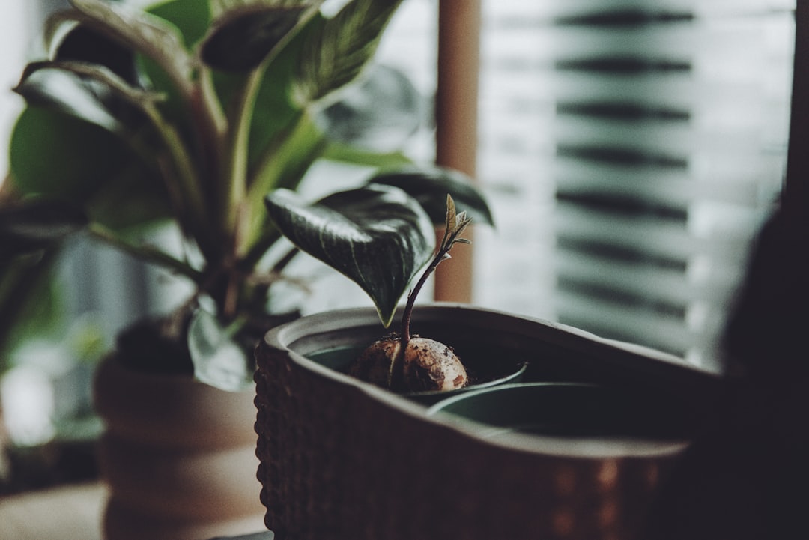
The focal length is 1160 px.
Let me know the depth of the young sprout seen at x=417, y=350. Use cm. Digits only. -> 35
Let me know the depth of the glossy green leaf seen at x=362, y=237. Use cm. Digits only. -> 38
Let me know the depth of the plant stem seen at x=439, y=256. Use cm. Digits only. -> 34
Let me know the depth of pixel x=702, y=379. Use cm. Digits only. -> 31
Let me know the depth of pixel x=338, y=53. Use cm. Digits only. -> 51
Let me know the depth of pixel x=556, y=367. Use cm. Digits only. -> 36
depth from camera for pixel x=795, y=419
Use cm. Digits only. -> 29
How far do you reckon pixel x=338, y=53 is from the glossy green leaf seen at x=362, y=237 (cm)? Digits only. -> 15
